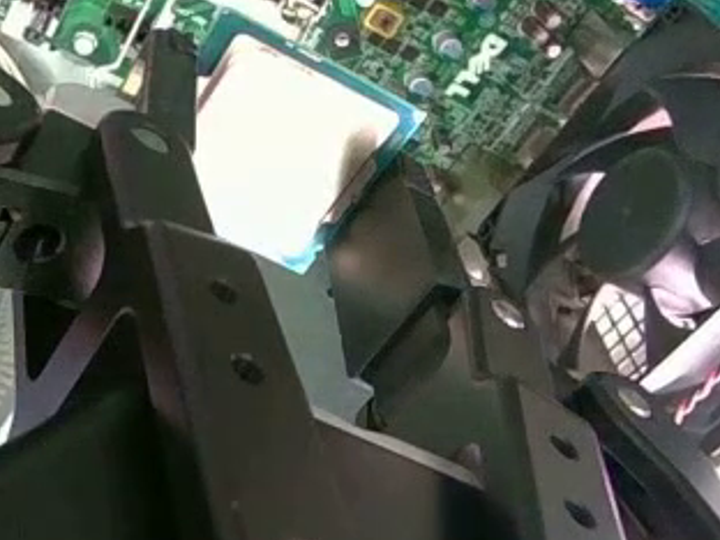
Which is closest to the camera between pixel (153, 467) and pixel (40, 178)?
Pixel (153, 467)
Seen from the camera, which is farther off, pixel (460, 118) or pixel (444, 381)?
Pixel (460, 118)
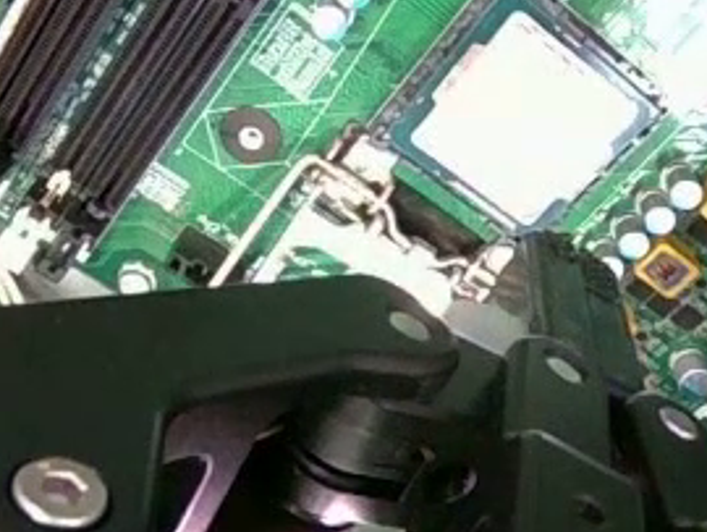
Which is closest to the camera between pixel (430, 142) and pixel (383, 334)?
Pixel (383, 334)
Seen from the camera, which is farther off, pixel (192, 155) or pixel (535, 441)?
Pixel (192, 155)
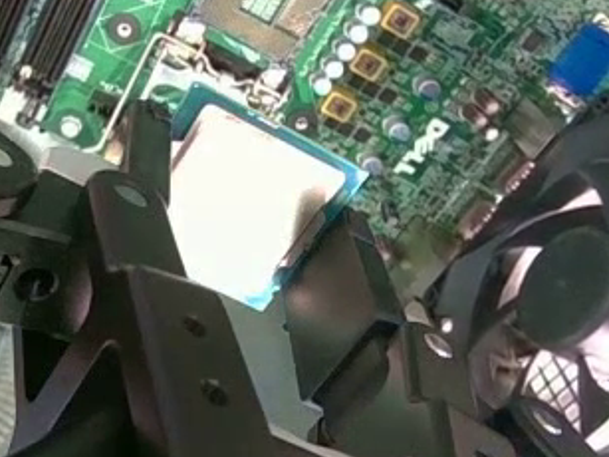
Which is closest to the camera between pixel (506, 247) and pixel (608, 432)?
Pixel (608, 432)
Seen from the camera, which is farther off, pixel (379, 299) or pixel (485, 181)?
Pixel (485, 181)
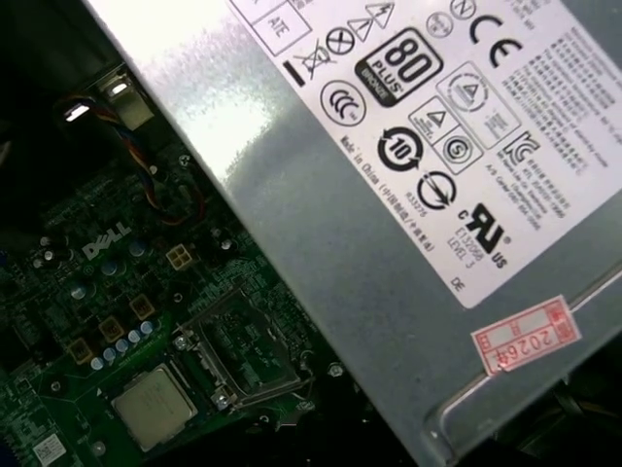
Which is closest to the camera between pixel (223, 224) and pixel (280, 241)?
Pixel (280, 241)
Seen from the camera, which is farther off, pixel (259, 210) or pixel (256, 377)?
Pixel (256, 377)
